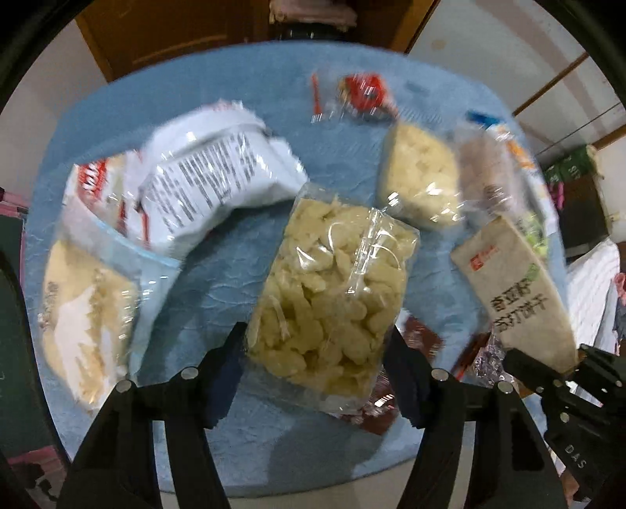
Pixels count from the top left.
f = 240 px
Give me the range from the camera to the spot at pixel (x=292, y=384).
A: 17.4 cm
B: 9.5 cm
B
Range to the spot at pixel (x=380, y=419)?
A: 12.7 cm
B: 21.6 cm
A
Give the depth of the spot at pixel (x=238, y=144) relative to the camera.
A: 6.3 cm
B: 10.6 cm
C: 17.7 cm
B
